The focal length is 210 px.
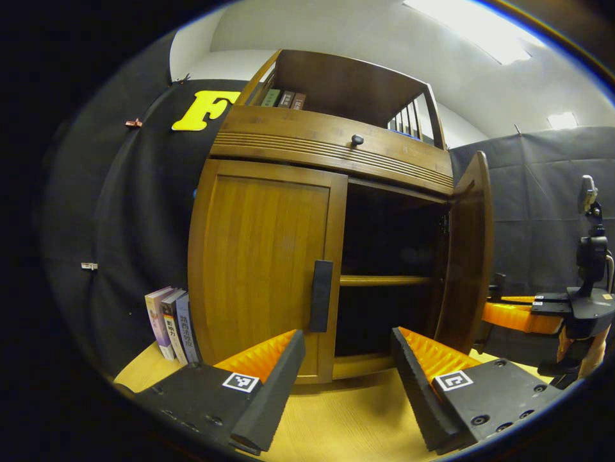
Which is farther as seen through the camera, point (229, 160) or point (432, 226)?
point (432, 226)

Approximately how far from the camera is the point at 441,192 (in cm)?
41.9

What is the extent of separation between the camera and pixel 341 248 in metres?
0.381

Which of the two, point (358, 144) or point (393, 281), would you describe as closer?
point (358, 144)

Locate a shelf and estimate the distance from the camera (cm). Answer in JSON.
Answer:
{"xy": [380, 280], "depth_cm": 42.9}

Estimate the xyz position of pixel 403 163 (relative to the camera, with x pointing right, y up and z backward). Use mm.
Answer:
(212, 177, -408)

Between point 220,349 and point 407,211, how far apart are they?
2.263 ft

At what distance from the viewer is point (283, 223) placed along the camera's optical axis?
0.367 metres

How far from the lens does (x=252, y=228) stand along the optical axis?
1.172ft

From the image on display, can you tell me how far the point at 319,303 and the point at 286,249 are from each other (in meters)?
0.123

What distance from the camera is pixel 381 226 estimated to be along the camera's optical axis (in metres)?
0.755

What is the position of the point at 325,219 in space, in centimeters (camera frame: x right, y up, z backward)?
(3.3, 2.4, -38.1)

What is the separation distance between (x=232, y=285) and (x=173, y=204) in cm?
59.0

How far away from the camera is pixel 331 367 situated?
1.193ft

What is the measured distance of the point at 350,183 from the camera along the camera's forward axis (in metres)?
0.412

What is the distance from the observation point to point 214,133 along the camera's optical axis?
2.477 feet

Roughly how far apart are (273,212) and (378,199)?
30.2cm

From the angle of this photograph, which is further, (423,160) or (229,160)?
(423,160)
